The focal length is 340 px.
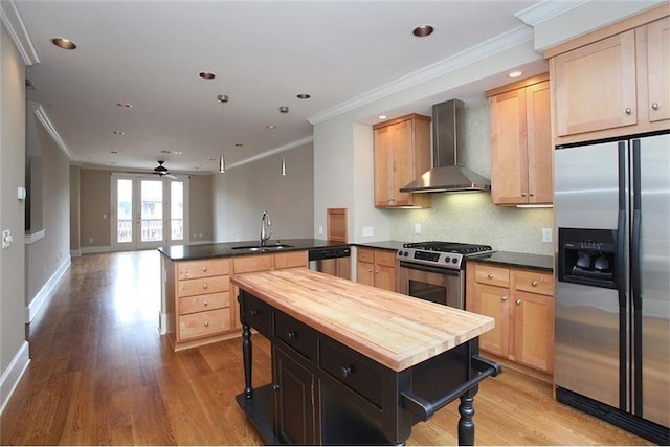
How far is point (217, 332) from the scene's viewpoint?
3350 mm

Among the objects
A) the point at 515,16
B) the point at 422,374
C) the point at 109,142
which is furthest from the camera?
the point at 109,142

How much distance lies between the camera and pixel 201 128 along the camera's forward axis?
539 centimetres

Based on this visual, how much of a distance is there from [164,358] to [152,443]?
1.23m

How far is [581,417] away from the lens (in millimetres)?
2105

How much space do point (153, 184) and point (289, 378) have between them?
37.0 feet

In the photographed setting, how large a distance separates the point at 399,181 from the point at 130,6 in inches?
115

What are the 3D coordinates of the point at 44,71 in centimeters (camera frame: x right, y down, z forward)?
(-270, -141, 313)

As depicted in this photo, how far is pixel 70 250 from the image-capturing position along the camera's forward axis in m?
9.29

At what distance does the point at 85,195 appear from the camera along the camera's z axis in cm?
1003

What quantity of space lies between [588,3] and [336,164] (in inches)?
116

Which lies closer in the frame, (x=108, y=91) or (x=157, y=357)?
(x=157, y=357)

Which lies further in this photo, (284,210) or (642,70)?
(284,210)

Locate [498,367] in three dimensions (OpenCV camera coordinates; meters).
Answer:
(0.63, 0.56, 1.30)

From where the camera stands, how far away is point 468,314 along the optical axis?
1375mm

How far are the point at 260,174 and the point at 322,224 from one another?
13.4 feet

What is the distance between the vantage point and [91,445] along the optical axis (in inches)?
72.2

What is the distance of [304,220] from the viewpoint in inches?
262

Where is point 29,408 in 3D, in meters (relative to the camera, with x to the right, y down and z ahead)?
(-1.97, 1.19, 2.17)

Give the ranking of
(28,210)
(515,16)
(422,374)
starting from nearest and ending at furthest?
(422,374), (515,16), (28,210)

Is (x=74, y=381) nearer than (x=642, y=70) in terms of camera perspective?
No

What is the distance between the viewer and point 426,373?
1207 mm

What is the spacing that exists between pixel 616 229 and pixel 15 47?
4.23 m
